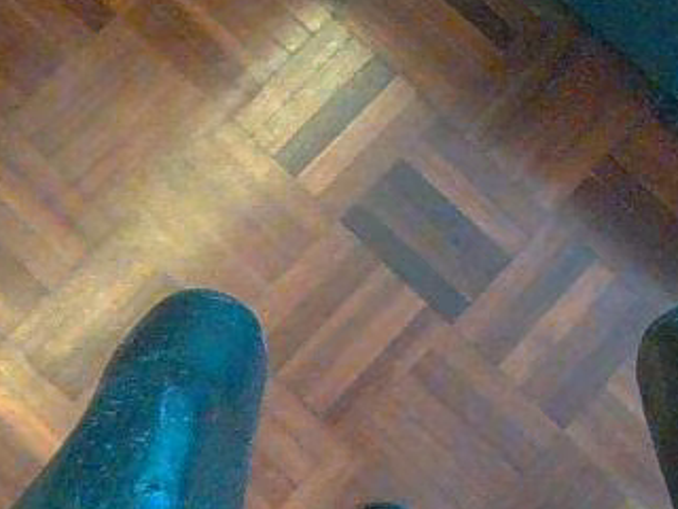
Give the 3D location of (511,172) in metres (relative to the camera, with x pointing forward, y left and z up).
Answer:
(0.710, -0.146, 0.068)

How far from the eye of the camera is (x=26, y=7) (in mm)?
732

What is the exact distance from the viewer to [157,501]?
63mm

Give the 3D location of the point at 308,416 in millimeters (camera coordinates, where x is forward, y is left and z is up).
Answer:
(677, 22, -128)

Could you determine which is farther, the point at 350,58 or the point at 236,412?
the point at 350,58

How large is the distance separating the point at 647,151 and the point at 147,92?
419mm

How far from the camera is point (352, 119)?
0.716 meters

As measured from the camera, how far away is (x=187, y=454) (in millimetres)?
68

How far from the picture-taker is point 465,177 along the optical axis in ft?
2.322

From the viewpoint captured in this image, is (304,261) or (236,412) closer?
(236,412)

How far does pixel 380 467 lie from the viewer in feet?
2.203

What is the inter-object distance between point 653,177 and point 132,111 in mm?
435

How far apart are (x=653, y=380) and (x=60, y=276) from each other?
641mm

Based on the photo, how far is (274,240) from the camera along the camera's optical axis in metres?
0.698

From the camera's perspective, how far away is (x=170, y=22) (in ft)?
2.393

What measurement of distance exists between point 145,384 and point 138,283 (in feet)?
2.063

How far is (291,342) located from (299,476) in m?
0.105

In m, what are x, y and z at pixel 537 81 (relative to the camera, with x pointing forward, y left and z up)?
(0.721, -0.170, 0.146)

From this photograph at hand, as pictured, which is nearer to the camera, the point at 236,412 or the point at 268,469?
the point at 236,412

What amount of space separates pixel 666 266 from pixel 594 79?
170mm

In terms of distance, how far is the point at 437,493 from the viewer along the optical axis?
66.9cm
